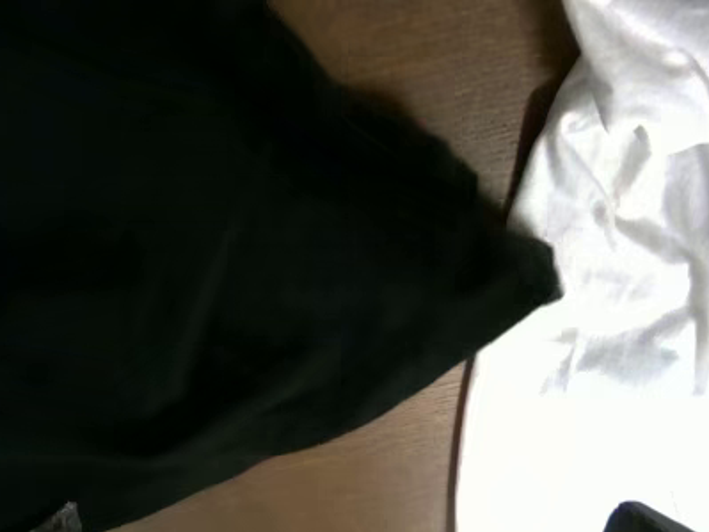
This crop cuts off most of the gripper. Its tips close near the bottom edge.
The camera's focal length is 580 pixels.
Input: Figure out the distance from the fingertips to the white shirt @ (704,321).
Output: 24.3 cm
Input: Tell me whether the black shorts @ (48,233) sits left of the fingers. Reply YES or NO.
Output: YES
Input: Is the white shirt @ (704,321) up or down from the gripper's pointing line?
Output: down
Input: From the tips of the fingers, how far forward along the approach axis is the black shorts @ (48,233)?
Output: 14.3 cm
